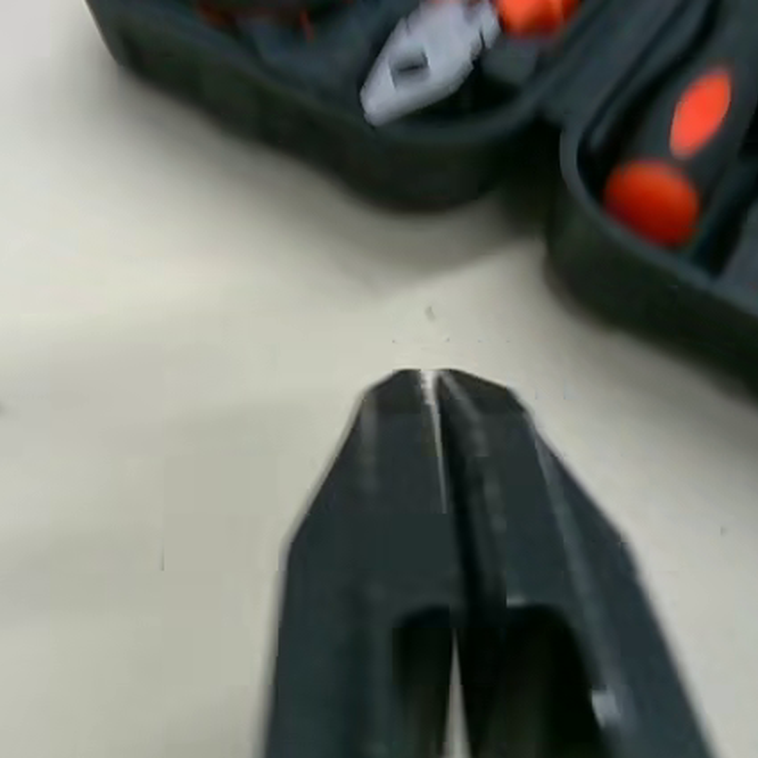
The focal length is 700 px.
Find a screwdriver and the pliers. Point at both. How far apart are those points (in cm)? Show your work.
Screwdriver: pixel (687, 141), depth ≈ 15.9 cm
Pliers: pixel (453, 553), depth ≈ 6.1 cm
Offset in the image plane ≈ 9.9 cm
Depth offset = 15.9 − 6.1 = 9.8 cm
Straight-line distance = √(offset in the image plane² + depth offset²) = √(9.9² + 9.8²) = 13.9 cm
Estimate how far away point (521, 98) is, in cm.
17.2
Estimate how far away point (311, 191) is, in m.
0.179
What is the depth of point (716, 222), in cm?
16.5
